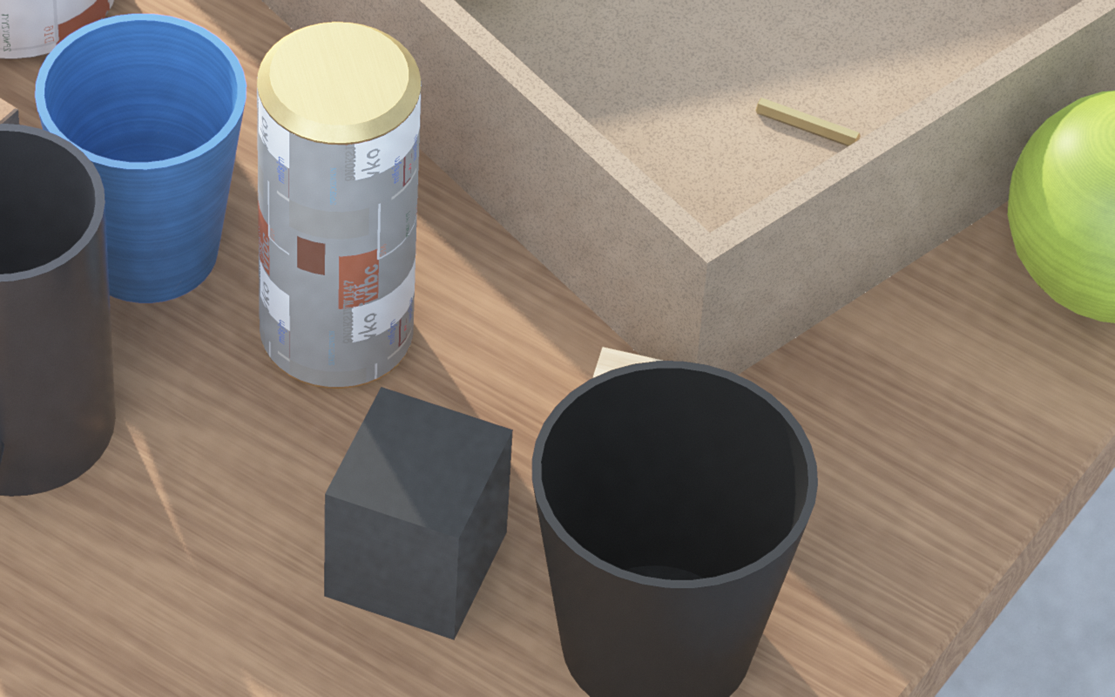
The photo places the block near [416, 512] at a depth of 1.46 m.
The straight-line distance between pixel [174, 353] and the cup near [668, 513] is 0.19 m.
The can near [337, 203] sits 1.48 m from the camera.
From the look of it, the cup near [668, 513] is 1.50 m from the camera.
